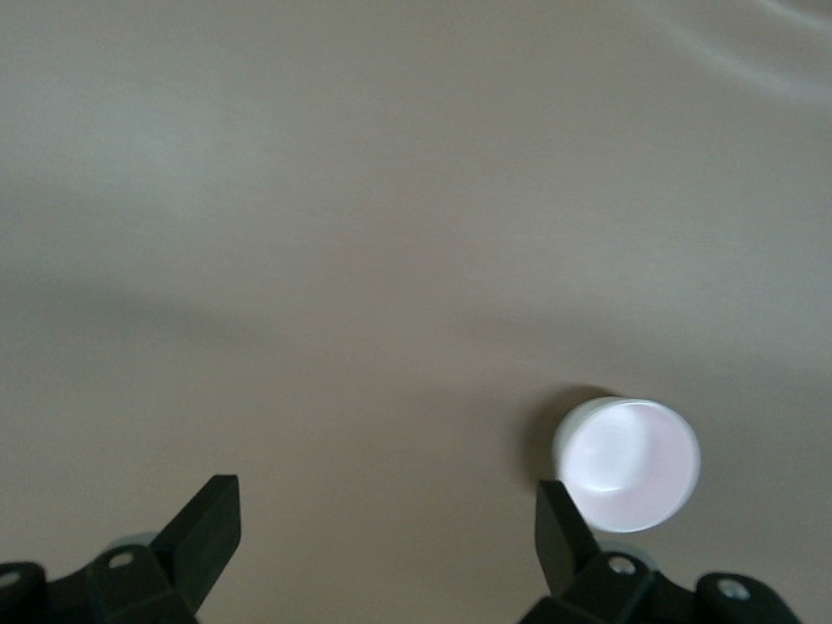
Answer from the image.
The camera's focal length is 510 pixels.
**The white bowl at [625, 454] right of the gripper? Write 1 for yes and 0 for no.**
1

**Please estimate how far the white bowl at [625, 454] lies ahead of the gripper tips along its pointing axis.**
I'd say 28.7 centimeters.

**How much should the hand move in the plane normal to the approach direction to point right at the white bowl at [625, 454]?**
It's 19.8 centimeters to the right and 8.8 centimeters down.

